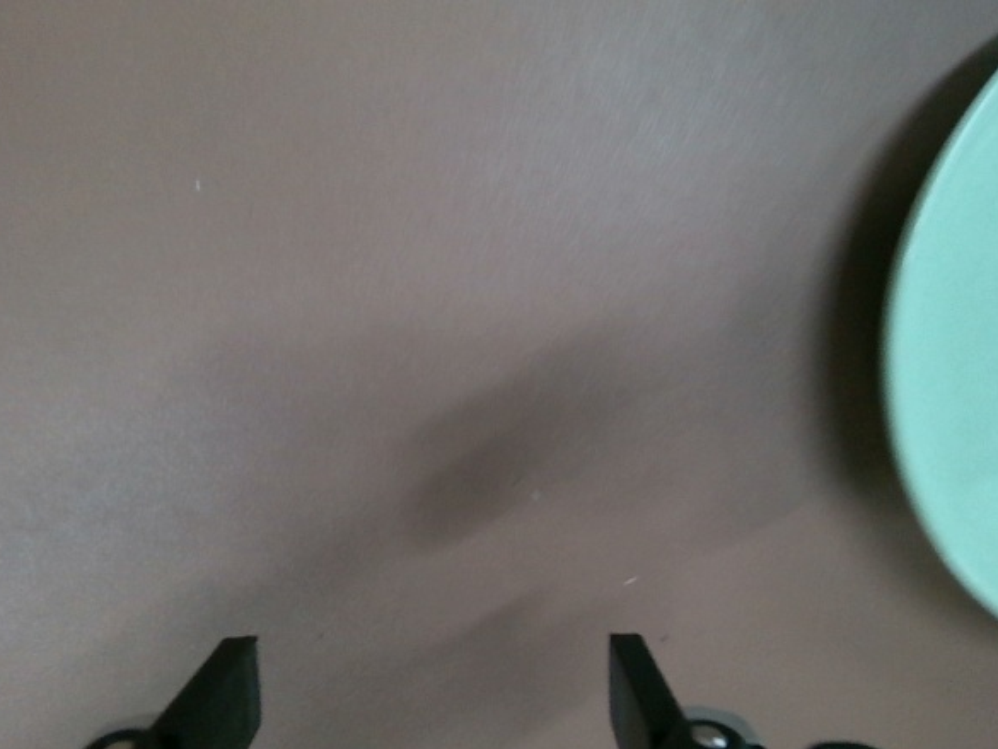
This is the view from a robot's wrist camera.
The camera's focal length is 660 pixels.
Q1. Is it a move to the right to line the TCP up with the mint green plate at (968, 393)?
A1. yes

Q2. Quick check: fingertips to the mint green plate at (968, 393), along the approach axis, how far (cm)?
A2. 3.1 cm

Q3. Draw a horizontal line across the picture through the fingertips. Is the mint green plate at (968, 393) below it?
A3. no

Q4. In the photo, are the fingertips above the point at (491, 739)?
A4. yes

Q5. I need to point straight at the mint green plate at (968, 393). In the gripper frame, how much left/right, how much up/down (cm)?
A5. right: 15.3 cm, up: 6.2 cm

